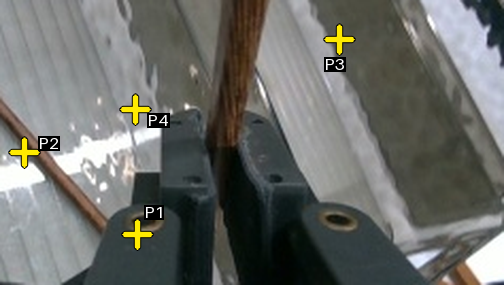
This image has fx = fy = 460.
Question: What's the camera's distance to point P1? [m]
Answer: 0.067 m.

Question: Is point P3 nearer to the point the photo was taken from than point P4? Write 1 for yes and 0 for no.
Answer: 0

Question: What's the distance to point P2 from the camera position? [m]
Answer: 0.200 m.

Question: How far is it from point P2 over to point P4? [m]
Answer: 0.058 m.

